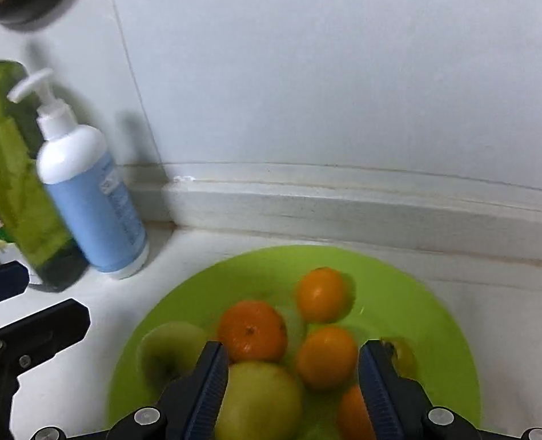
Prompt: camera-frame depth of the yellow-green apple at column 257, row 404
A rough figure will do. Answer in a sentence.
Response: The z-distance from the camera to the yellow-green apple at column 257, row 404 is 145 mm.

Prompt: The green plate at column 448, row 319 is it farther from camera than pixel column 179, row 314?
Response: no

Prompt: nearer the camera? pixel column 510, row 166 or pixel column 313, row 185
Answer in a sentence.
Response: In the comparison between pixel column 510, row 166 and pixel column 313, row 185, the closer to the camera is pixel column 510, row 166.

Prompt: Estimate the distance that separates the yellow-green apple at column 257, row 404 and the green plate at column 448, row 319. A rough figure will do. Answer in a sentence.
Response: The vector from the yellow-green apple at column 257, row 404 to the green plate at column 448, row 319 has a length of 125 mm.

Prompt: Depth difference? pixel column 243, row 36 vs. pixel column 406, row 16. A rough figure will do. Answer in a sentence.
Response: Compared with pixel column 406, row 16, pixel column 243, row 36 is farther from the lens by 41 mm.

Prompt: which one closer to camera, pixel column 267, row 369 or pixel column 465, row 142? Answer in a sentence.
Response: Between pixel column 267, row 369 and pixel column 465, row 142, the one that comes first in depth is pixel column 267, row 369.

